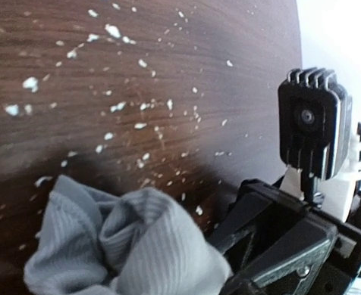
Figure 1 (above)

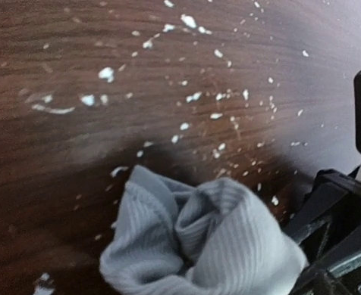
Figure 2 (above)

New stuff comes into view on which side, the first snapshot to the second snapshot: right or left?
left
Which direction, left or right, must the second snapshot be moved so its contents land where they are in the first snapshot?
left
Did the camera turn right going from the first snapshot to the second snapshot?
no
